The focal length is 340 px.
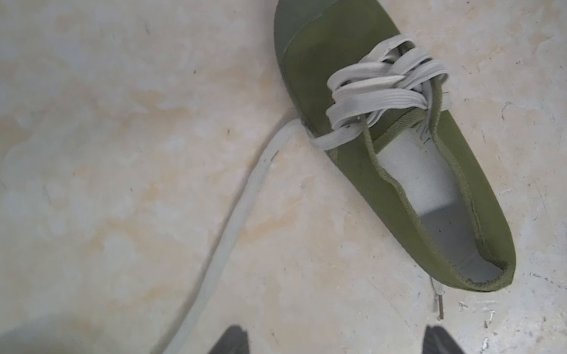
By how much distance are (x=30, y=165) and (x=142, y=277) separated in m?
0.121

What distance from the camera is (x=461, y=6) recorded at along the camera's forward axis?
273mm

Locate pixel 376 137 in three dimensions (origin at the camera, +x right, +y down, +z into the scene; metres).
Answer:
(0.061, -0.024, 0.211)

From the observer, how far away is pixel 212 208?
28.0 cm

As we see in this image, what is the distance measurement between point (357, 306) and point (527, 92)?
0.738ft

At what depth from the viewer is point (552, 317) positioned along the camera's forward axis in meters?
0.261

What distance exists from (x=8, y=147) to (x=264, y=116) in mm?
200

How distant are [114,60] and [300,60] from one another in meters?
0.158

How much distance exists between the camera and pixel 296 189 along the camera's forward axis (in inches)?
10.91

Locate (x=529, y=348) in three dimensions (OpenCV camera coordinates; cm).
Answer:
(19.7, 12.8, 26.1)

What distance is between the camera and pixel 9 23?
0.294m

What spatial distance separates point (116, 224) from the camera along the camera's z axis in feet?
0.929

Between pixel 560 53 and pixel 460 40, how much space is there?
3.66 inches

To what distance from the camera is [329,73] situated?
23.7 cm

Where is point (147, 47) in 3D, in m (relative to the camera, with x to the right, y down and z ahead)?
(-0.111, -0.102, 0.287)

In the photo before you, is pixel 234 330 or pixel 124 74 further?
pixel 124 74

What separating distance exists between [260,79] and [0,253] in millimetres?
231

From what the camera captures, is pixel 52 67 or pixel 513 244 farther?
pixel 52 67

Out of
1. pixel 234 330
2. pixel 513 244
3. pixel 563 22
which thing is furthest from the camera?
pixel 563 22

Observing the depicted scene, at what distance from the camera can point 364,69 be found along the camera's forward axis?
0.197m

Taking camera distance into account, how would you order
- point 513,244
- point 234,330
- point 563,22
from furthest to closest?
point 563,22 → point 513,244 → point 234,330

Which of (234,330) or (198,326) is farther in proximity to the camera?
(198,326)

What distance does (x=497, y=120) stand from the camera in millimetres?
268
